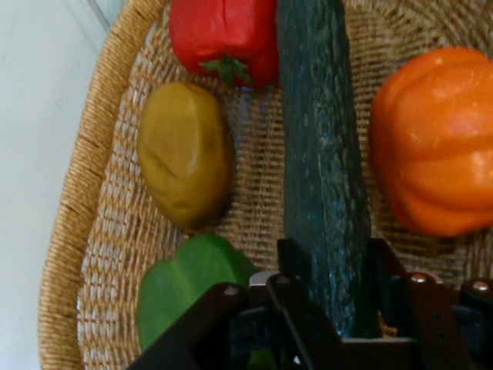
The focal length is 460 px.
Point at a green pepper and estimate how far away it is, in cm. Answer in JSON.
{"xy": [189, 289], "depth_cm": 23.2}
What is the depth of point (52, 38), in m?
0.44
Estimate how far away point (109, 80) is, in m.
0.30
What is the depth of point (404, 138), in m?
0.19
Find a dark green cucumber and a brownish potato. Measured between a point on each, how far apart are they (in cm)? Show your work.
Dark green cucumber: at (320, 154), depth ~ 17.6 cm
Brownish potato: at (186, 150), depth ~ 26.6 cm
Gap across the image ~ 6.3 cm
Depth gap = 26.6 - 17.6 = 9.0 cm
Distance = sqrt(gap across the image**2 + depth gap**2) = sqrt(6.3**2 + 9.0**2) = 11.0 cm
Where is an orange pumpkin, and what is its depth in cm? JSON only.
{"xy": [435, 139], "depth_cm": 18.3}
